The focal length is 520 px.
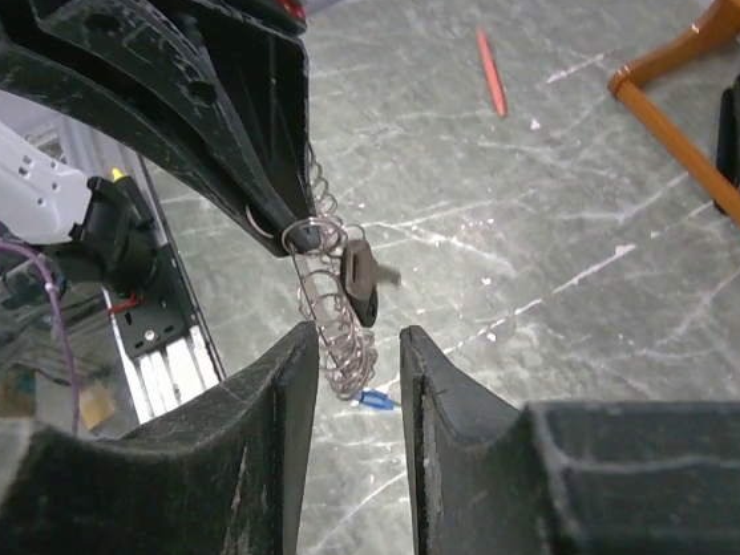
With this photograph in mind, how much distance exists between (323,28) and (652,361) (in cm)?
57.8

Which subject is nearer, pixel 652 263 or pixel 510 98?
pixel 652 263

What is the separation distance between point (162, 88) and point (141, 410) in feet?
1.54

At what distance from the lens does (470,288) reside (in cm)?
53.5

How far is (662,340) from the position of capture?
48.7cm

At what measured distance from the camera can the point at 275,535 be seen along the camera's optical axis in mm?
97

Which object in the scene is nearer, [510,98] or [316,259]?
[316,259]

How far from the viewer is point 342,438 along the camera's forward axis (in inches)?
19.66

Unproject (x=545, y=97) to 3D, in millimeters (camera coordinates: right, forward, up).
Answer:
(208, 609, 213)

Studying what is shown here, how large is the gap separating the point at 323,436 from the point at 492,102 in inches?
16.69

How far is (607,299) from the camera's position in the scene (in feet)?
1.67

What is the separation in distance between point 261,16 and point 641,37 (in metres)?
0.62

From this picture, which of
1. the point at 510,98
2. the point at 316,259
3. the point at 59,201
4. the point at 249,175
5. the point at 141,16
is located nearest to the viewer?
the point at 141,16

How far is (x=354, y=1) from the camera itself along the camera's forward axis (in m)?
0.72

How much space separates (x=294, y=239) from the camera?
0.657 feet

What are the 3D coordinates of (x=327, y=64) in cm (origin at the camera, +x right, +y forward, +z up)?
(-5.6, 68.1, 28.0)

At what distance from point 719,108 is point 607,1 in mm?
202

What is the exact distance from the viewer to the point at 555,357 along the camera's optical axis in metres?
0.50

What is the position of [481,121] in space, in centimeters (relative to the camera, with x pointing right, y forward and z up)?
(13.2, 61.0, 18.4)

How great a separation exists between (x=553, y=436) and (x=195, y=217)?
62.9 cm

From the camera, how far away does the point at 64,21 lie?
0.391ft

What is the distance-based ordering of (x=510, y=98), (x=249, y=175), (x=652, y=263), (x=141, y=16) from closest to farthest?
(x=141, y=16), (x=249, y=175), (x=652, y=263), (x=510, y=98)

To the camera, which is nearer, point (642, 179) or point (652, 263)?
point (652, 263)
